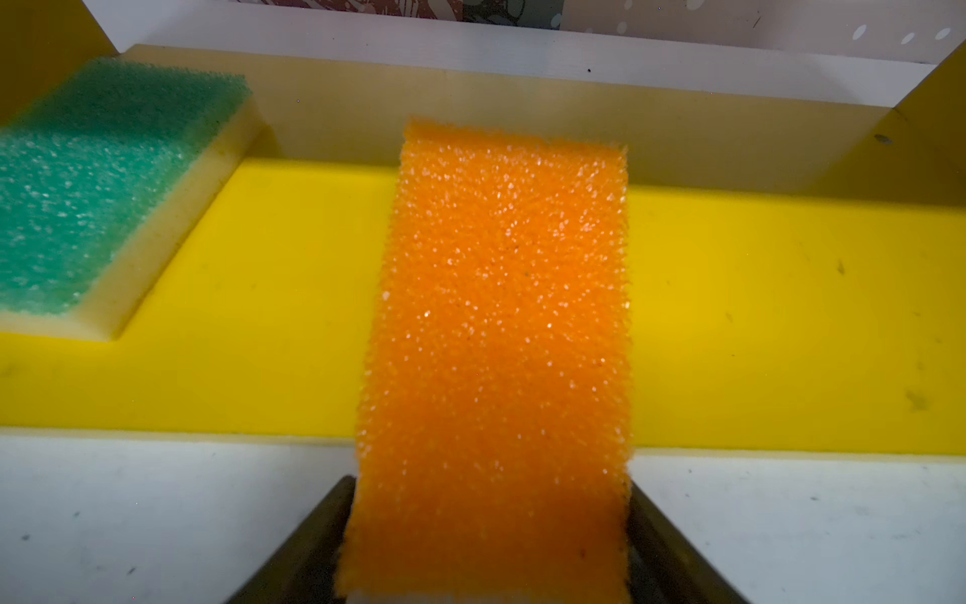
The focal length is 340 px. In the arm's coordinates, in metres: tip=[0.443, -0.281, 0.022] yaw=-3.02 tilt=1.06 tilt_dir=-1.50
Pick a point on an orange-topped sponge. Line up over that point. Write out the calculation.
Orange-topped sponge: pixel (497, 340)
Spot straight below the gripper: (478, 491)
Error right in the image ≈ 0.003 m
Error up in the image ≈ 0.029 m
Image right, in the arm's axes = (cos(yaw), sin(yaw)) = (cos(-3.02), sin(-3.02)) = (-0.993, -0.121)
Image up, in the arm's axes = (-sin(yaw), cos(yaw)) = (0.121, -0.993)
Move = error right × image right + error up × image up = 0.003 × (-0.993, -0.121) + 0.029 × (0.121, -0.993) = (0.001, -0.029) m
New position = tip + move = (0.443, -0.281) + (0.001, -0.029) = (0.444, -0.310) m
Distance to move = √(0.001² + (-0.029)²) = 0.029 m
Lined up already (within 0.02 m)? 0.029 ≥ 0.02, so no
